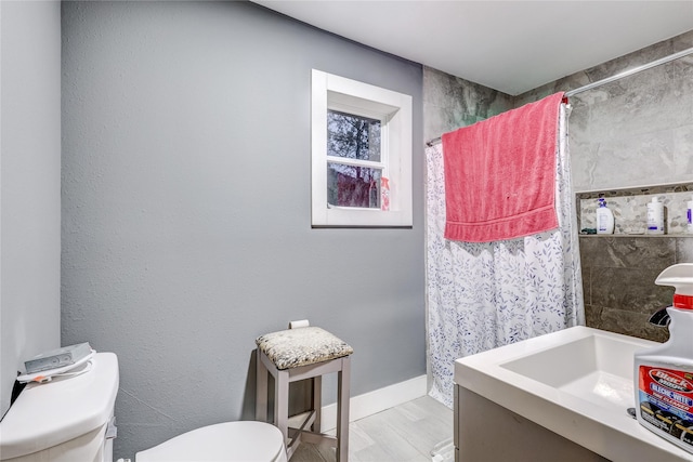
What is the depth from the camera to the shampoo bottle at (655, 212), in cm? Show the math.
Edge pixels: (655, 196), (655, 233)
True size across the view ~ 20.5 cm
Size in the image = 233 - 196 = 37 px
Focal length ~ 310 px
Depth = focal length * true size / size in the image = 310 * 20.5 / 37 = 171.8 cm
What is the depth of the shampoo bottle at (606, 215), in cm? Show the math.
Edge pixels: (602, 197), (602, 234)
True size across the view ~ 22.9 cm
Size in the image = 234 - 197 = 37 px
Depth = focal length * true size / size in the image = 310 * 22.9 / 37 = 191.9 cm
